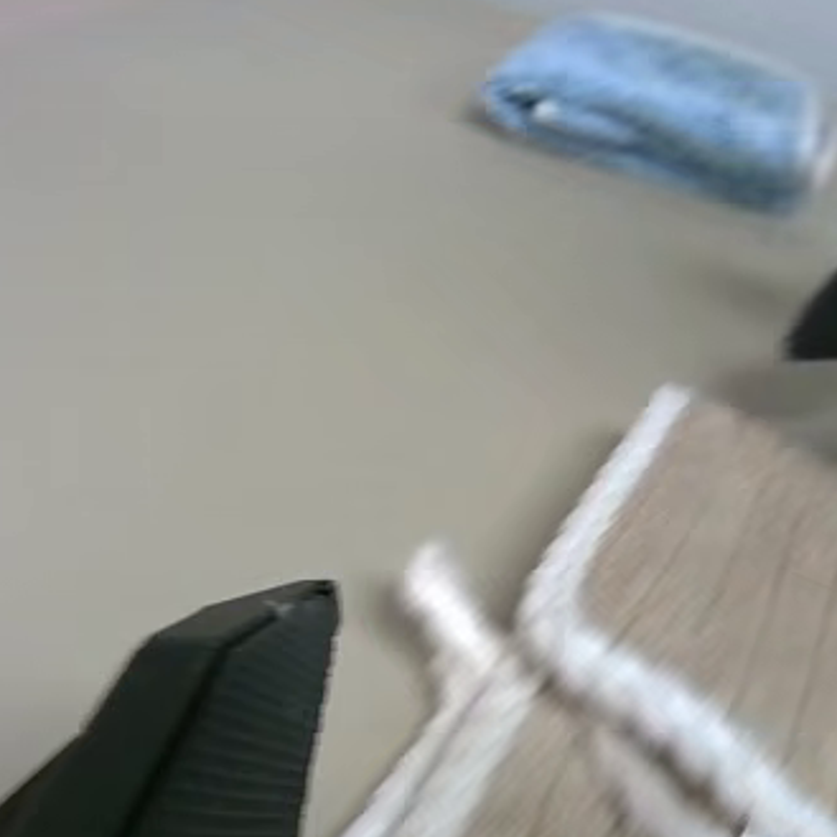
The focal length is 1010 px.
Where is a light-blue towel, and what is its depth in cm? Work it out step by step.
Position in the image: (627, 95)
Edges: (507, 58), (834, 154)
Apparent span = √((834 − 507)² + (154 − 58)²) = 341 px
Real span ≈ 16.2 cm
Distance from the camera = focal length × real span / apparent span = 1010 × 16.2 / 341 = 48.0 cm
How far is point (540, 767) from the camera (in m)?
0.189
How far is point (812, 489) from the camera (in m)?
0.283
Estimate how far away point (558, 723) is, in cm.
19.8
